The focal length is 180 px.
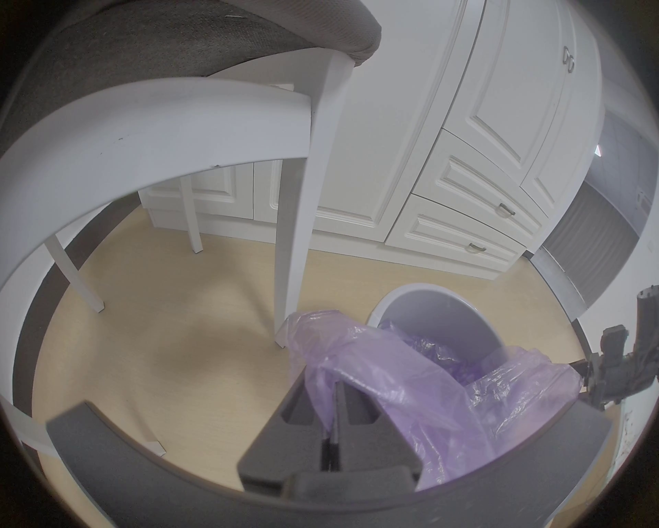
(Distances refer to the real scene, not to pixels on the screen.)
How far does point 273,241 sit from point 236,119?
1.658 feet

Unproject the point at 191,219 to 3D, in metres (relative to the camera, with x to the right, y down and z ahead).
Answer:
(-0.351, -0.115, 0.375)

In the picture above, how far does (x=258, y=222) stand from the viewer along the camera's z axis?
19.25 inches

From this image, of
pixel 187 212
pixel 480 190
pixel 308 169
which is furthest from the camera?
pixel 480 190

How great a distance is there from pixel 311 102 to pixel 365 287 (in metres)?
0.481

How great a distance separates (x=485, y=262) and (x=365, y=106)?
800mm

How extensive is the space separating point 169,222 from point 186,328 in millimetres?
387

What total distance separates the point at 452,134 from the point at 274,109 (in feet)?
1.538

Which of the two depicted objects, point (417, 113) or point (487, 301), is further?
point (487, 301)

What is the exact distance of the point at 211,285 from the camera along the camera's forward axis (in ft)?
1.291

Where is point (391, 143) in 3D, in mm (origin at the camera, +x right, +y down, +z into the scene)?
(141, -274, 343)

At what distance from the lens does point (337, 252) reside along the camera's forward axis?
1.927 ft

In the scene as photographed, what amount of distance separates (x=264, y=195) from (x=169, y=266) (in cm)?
33.2

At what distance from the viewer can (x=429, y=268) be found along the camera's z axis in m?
0.666

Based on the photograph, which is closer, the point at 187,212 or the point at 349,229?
the point at 187,212

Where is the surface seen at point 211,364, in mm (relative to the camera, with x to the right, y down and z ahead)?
(-223, 190, 274)

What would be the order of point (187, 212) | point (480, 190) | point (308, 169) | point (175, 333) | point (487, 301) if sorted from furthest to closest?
point (487, 301) > point (480, 190) > point (187, 212) > point (175, 333) > point (308, 169)

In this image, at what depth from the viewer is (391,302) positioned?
182mm

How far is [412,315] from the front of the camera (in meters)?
0.238

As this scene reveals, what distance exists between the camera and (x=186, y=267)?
40.3 centimetres

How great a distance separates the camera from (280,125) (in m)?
0.076

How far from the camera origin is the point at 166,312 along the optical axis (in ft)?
1.013
